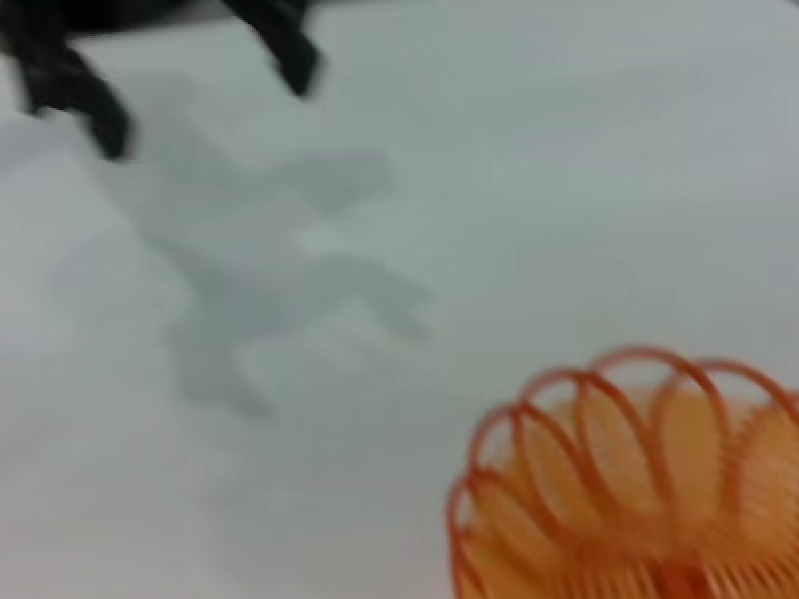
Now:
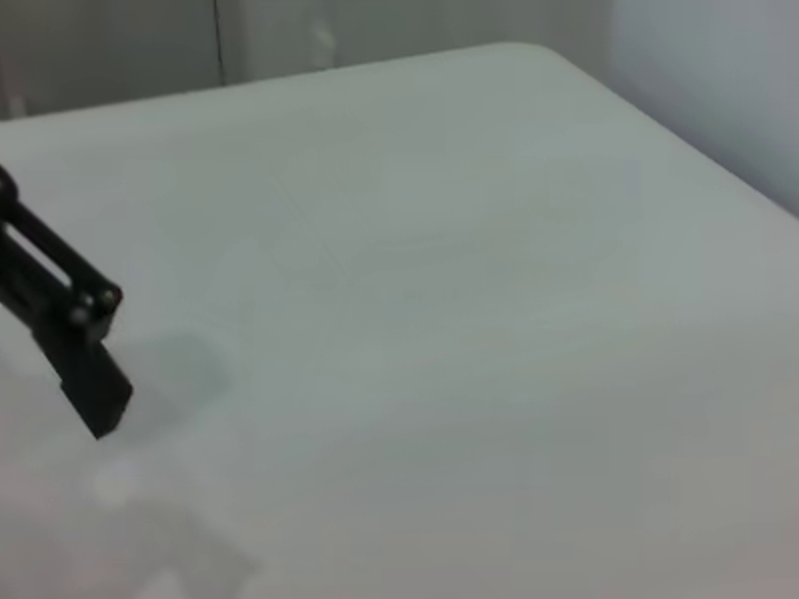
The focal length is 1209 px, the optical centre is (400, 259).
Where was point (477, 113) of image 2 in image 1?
[642, 7]
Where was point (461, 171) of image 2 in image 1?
[626, 53]
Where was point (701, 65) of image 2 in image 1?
out of view
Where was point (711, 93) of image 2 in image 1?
out of view
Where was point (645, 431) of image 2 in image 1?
[786, 253]
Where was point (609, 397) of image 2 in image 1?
[755, 227]
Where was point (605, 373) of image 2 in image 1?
[752, 209]
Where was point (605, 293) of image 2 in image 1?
[755, 150]
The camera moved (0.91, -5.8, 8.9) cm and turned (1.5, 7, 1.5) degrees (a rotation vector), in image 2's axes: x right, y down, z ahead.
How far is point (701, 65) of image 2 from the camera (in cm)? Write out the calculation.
In image 1: out of view, so can't triangulate
Estimated depth ≈ 69.9 cm
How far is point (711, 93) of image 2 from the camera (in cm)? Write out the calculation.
In image 1: out of view, so can't triangulate
Estimated depth ≈ 69.7 cm
